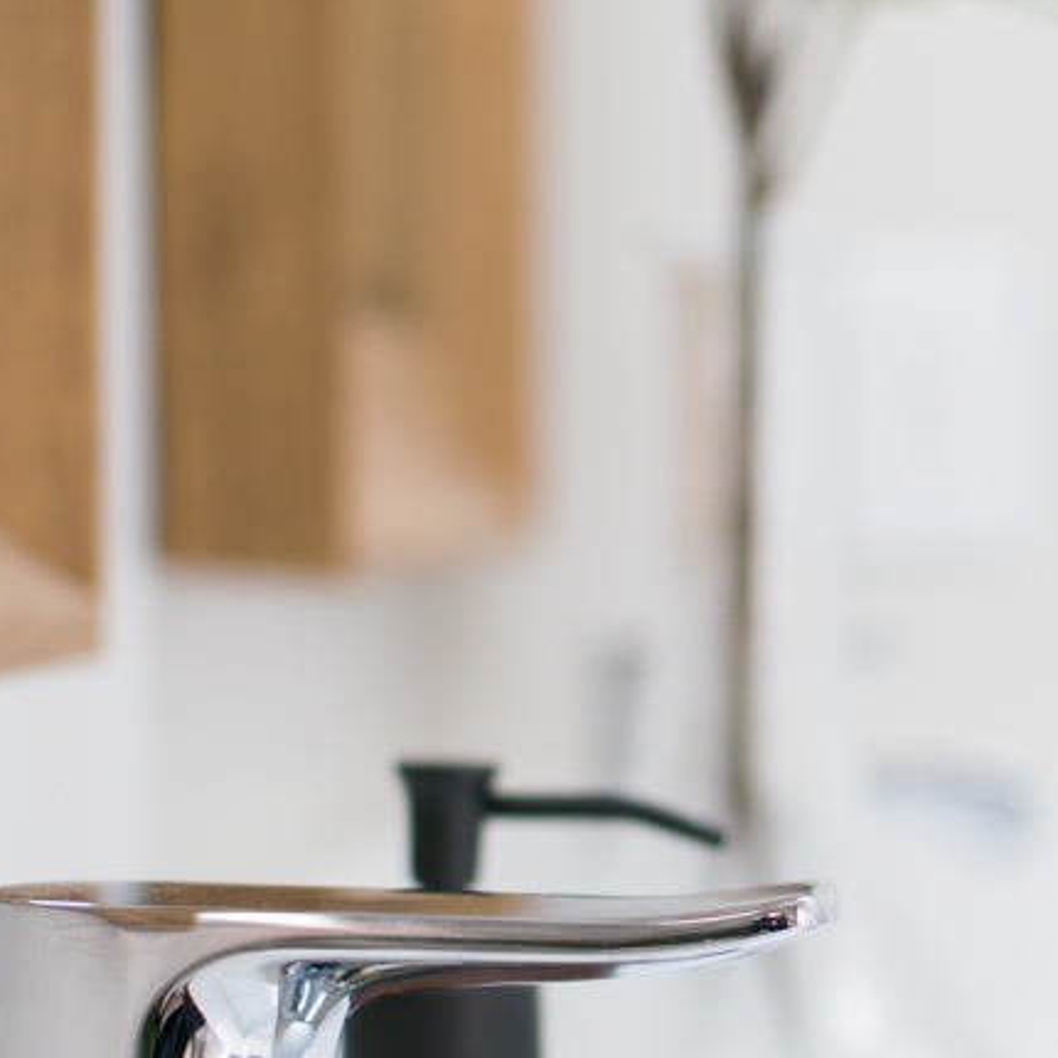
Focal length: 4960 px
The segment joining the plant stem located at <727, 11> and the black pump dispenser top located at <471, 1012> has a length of 38.0 cm.
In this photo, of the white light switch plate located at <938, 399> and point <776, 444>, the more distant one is the white light switch plate located at <938, 399>.
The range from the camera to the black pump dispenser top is 75.7 cm.
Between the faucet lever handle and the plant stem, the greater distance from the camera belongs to the plant stem.
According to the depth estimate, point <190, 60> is 119.0 cm from the camera.
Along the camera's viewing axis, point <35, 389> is 96.0 cm out.
